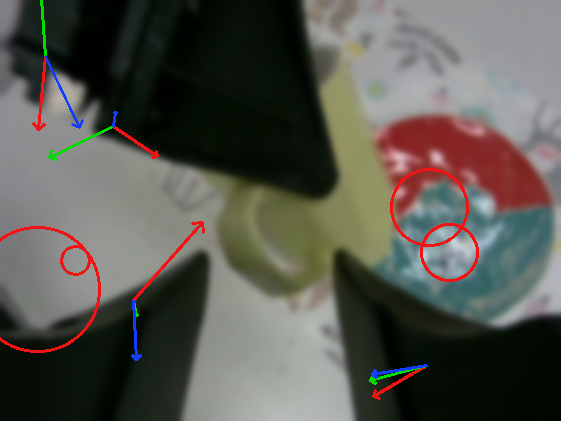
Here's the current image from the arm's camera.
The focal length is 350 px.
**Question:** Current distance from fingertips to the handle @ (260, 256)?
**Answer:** 3cm.

